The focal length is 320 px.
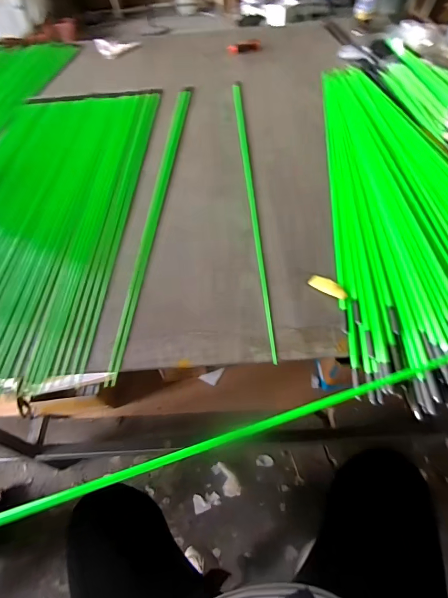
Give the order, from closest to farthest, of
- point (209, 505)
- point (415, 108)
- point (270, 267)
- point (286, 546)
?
1. point (270, 267)
2. point (415, 108)
3. point (286, 546)
4. point (209, 505)

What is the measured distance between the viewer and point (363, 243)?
1.776 ft

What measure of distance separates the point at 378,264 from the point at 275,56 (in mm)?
988

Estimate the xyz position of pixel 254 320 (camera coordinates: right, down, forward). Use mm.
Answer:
(45, 32, 481)

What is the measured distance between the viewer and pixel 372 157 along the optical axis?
676mm

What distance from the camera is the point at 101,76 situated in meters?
1.102

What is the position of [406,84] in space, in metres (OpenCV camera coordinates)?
(0.490, -0.578, 0.871)

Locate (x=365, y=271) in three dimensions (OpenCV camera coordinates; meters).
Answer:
(0.221, -0.043, 0.504)

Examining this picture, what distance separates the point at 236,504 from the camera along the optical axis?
1.020 meters

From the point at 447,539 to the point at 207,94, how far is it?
143.2 cm

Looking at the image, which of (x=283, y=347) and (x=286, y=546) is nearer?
(x=283, y=347)

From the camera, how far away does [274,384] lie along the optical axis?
113.9 cm

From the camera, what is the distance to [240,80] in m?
0.996

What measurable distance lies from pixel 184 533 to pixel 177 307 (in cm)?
85.0

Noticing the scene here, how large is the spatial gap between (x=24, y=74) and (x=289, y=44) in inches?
37.24

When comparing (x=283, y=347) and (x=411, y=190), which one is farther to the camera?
(x=411, y=190)

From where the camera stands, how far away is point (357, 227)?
22.40 inches

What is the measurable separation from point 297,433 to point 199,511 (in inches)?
15.91

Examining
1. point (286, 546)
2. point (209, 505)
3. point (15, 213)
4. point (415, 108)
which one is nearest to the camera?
point (15, 213)

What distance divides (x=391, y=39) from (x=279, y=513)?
1.470 m

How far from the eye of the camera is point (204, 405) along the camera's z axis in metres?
1.131

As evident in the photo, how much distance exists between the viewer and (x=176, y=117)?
2.825ft

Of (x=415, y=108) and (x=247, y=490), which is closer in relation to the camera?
(x=415, y=108)
